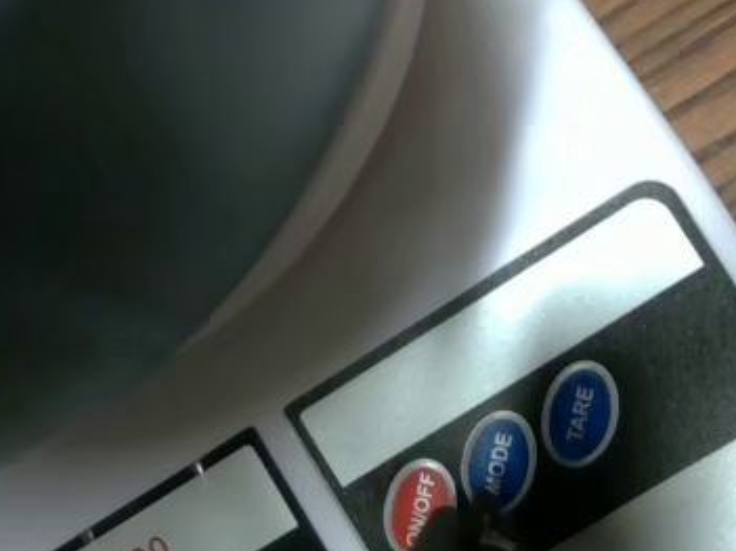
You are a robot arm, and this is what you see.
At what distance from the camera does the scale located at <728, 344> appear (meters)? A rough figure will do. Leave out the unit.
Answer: 0.09
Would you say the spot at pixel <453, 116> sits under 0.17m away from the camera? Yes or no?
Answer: Yes.
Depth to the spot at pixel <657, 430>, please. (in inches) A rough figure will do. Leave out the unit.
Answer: 4
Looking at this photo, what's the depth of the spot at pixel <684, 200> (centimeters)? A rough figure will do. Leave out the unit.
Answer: 9
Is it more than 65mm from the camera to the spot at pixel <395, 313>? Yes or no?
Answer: Yes.
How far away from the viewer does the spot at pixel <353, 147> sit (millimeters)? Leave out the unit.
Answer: 106
